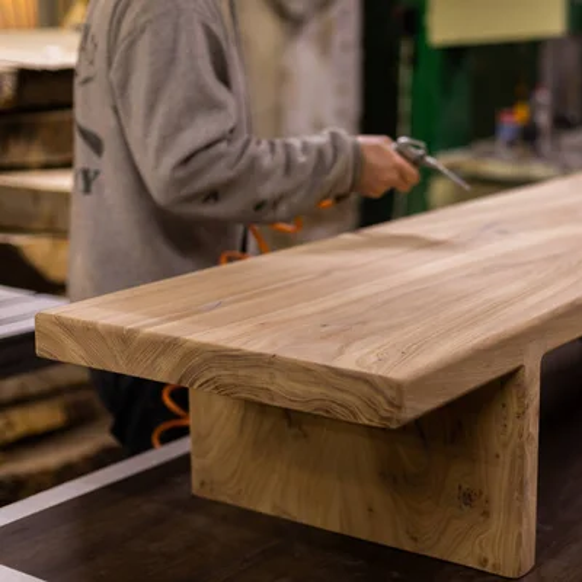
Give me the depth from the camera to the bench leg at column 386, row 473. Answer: Approximately 220 centimetres.
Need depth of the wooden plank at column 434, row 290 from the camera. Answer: Approximately 221 centimetres.
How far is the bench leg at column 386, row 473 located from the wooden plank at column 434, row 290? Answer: Approximately 22 centimetres.
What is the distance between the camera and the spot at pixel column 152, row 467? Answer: Approximately 244 centimetres.
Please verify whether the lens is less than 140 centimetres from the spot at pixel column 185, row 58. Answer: Nope.
